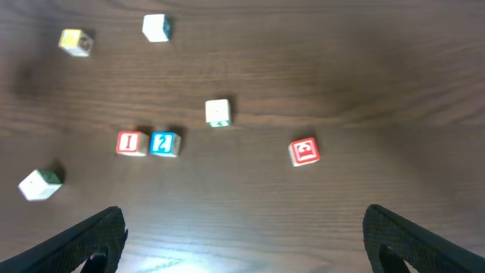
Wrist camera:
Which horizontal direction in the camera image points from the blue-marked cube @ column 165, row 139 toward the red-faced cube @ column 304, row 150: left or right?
right
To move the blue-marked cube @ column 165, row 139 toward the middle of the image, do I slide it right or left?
right
